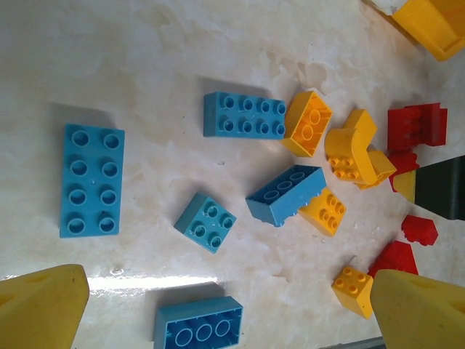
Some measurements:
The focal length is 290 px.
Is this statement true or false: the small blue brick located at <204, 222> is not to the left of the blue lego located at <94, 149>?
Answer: true
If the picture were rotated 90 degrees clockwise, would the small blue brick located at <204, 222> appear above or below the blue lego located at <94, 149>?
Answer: below
